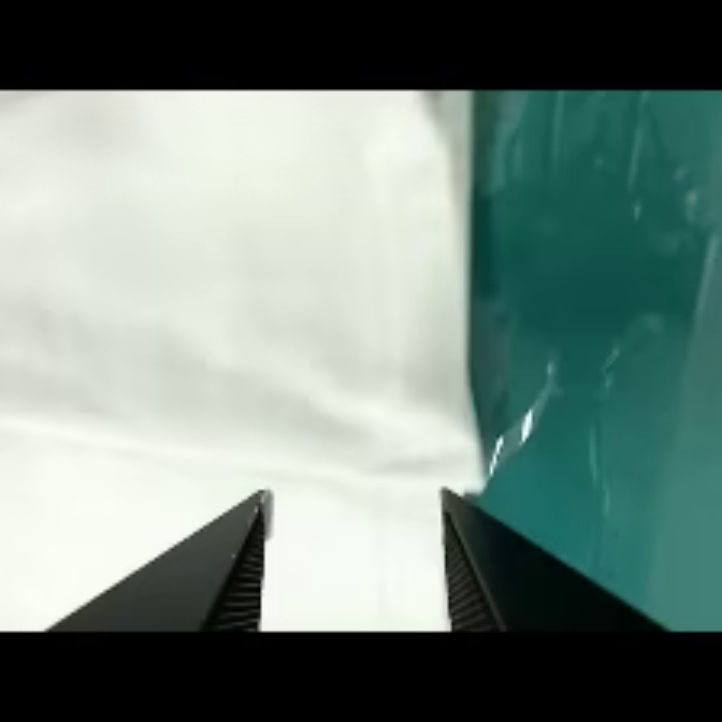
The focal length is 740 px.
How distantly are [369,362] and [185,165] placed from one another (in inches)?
2.89

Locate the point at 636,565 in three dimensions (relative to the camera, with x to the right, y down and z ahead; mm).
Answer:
(96, 49, 219)

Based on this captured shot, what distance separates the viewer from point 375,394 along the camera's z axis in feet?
0.706

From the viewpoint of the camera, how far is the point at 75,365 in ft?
0.763

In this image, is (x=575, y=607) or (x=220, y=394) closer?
(x=575, y=607)

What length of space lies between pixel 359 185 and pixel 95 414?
0.114m

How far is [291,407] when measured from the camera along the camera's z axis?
0.224 metres

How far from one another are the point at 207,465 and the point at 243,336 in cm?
5.0

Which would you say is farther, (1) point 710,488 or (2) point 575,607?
(1) point 710,488

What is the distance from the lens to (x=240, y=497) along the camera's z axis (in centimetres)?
24.6

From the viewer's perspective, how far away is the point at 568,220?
18.0cm

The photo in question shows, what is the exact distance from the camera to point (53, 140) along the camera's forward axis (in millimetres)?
203

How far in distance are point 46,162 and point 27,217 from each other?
0.058 feet

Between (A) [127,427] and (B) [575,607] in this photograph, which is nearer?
(B) [575,607]

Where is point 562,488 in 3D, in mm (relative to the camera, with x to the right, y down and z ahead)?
(72, 25, 214)

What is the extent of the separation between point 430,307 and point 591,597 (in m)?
0.100

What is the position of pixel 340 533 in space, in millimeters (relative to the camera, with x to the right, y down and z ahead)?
(9, 43, 242)

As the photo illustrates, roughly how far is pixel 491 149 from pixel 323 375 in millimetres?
77

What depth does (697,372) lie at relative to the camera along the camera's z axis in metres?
0.189

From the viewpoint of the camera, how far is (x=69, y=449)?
0.250 meters

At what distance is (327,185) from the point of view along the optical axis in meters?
0.190
